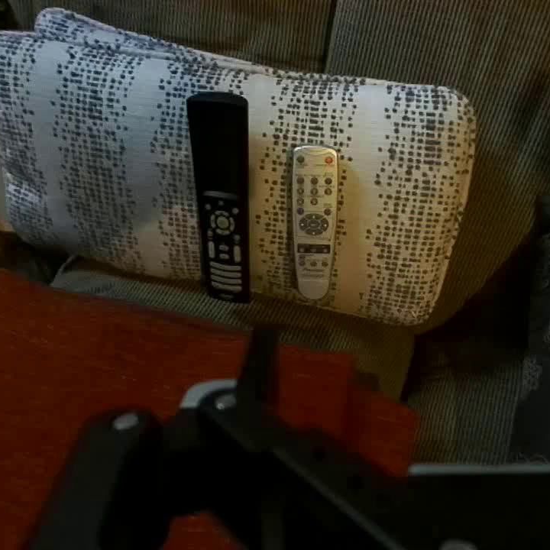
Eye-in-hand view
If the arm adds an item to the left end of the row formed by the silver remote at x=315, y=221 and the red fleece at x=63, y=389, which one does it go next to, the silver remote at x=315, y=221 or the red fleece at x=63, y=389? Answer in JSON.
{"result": "the red fleece"}
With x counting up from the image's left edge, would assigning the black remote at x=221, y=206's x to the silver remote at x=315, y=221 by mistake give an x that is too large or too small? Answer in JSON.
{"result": "too small"}
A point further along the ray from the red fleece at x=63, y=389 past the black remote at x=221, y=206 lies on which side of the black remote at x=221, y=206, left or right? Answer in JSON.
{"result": "right"}
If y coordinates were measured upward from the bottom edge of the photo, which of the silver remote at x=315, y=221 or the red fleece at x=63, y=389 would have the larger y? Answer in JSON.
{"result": "the silver remote"}
